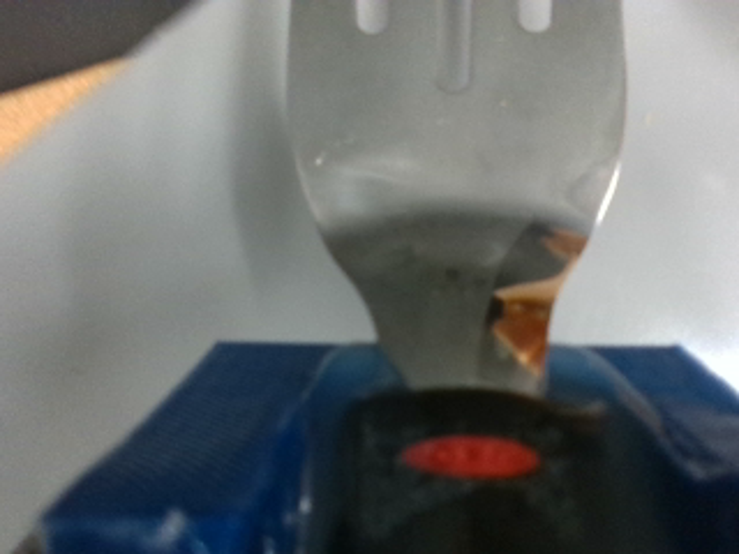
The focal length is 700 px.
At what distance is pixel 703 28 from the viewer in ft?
1.182

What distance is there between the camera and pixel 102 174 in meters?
0.393

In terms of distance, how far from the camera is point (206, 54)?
1.308ft

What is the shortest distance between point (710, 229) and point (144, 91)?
30.9 centimetres

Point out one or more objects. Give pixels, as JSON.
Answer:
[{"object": "metal spatula", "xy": [453, 162]}]

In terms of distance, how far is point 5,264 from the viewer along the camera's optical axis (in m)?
0.386

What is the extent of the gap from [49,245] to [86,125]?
0.071 meters

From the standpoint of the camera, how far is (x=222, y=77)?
39.6 centimetres

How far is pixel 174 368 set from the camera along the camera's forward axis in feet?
1.221

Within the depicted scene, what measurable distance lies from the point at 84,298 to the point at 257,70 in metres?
0.156

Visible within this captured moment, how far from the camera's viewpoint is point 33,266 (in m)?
0.385

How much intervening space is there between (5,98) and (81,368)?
0.164 metres

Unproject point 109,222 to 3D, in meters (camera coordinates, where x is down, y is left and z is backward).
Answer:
(-0.029, 0.148, -0.387)

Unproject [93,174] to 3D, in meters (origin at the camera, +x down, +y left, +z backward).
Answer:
(-0.056, 0.159, -0.393)

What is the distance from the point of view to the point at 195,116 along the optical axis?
0.394 metres
